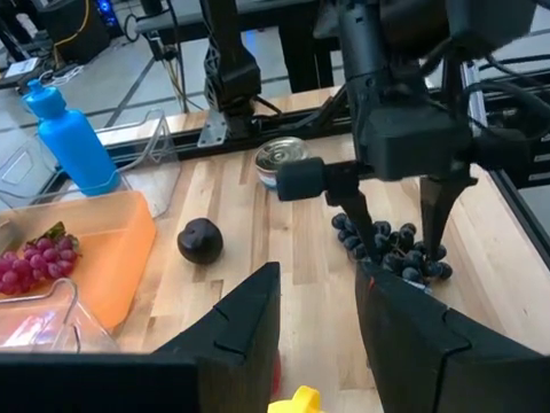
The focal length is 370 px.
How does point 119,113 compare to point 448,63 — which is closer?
point 448,63

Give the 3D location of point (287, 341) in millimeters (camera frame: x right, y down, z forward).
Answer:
(13, 142, 389)

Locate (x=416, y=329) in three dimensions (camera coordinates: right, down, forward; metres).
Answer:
(0.026, 0.023, 0.067)

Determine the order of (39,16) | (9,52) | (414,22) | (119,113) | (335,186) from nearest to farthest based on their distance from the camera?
(414,22) → (335,186) → (119,113) → (39,16) → (9,52)

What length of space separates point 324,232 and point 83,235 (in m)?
0.378

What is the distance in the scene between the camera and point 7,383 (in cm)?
3.6

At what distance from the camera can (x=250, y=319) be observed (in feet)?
0.227

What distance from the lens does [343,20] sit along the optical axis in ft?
0.917

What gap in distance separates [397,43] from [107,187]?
556 mm

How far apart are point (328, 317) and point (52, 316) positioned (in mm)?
304

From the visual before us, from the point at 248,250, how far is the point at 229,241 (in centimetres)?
3.5

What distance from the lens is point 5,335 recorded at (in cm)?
45.1

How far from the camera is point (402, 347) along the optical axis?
73mm

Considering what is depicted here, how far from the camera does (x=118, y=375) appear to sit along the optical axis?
3.5 cm

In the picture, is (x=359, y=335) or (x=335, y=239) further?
(x=335, y=239)

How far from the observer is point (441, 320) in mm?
68

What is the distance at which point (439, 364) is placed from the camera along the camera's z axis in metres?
0.060
